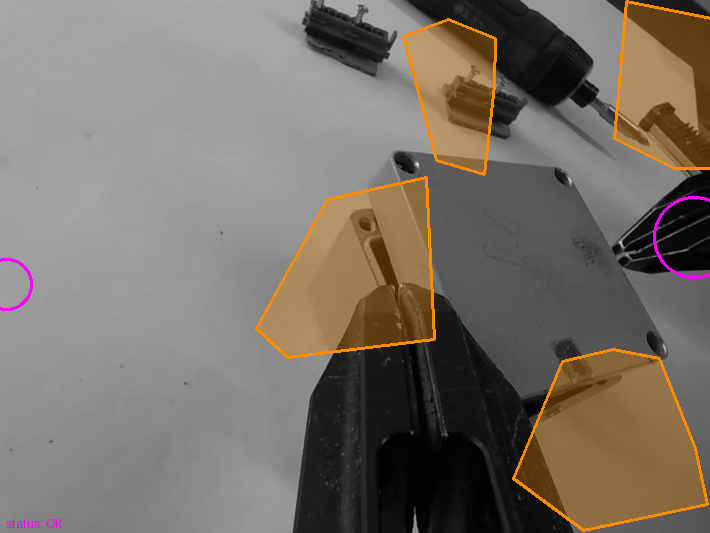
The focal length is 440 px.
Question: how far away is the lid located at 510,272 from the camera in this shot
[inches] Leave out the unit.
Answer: 4.4

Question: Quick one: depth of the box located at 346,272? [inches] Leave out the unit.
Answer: 4.9

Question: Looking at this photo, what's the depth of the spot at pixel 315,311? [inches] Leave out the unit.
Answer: 6.0

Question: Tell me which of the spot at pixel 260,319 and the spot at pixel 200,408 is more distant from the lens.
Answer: spot at pixel 260,319

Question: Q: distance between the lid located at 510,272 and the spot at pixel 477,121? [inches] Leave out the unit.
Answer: 6.6

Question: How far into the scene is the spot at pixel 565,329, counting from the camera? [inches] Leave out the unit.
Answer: 4.4

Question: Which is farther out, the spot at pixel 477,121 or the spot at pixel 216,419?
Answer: spot at pixel 477,121

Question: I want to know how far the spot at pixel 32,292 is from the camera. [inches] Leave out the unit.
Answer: 4.8

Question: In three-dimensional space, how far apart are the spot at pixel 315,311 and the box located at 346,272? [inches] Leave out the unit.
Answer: 1.4

